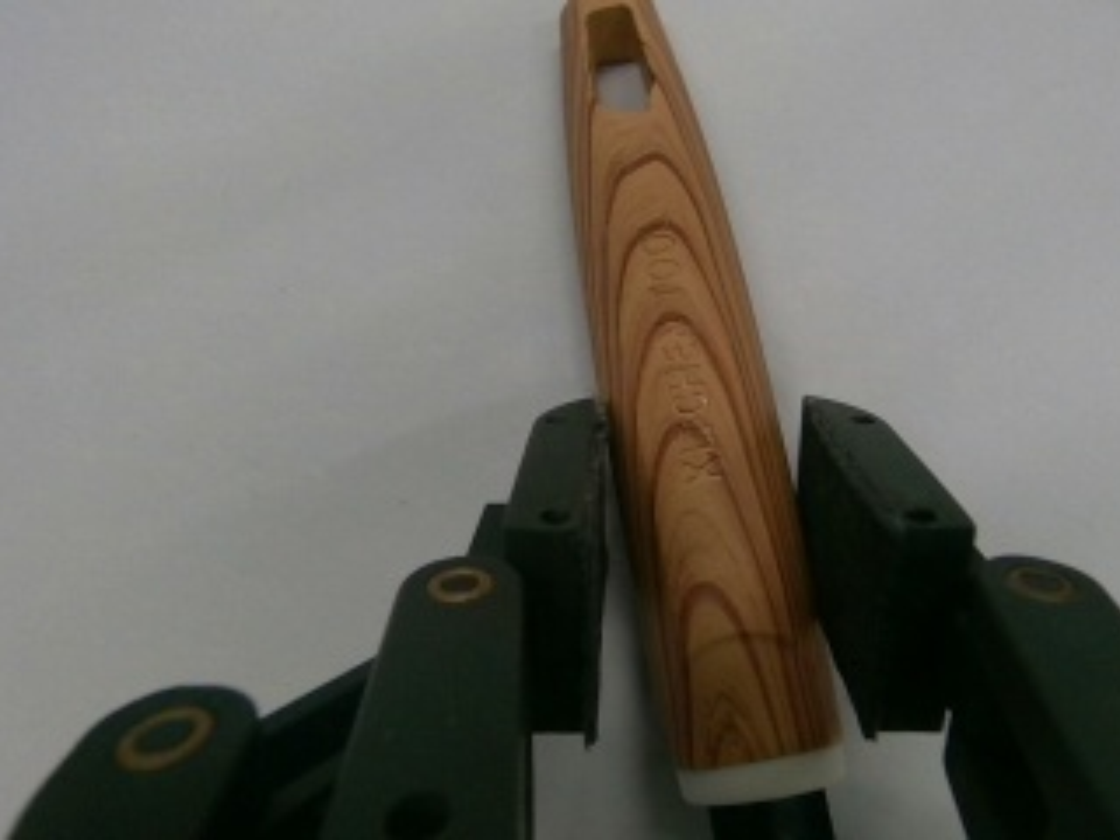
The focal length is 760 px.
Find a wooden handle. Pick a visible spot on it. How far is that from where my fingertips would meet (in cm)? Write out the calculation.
Where the fingertips would meet: at (688, 470), depth ≈ 11.4 cm
Wooden handle: at (740, 659), depth ≈ 8.2 cm
Forward = object depth - fingertip depth = 8.2 - 11.4 = -3.2 cm
Right of the fingertips ≈ 0.3 cm
Down from the fingertips ≈ 1.8 cm
Distance = √(forward² + right² + down²) = √((-3.2)² + 0.3² + 1.8²) = 3.7 cm
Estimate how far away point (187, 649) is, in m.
0.104
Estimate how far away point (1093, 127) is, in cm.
12.8
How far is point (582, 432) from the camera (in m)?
0.087
